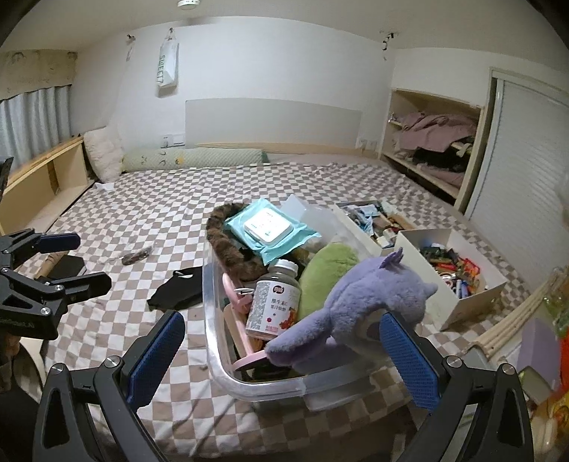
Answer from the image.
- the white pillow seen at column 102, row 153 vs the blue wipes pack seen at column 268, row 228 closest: The blue wipes pack
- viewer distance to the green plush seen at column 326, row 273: 322 millimetres
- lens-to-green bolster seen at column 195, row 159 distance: 1247 millimetres
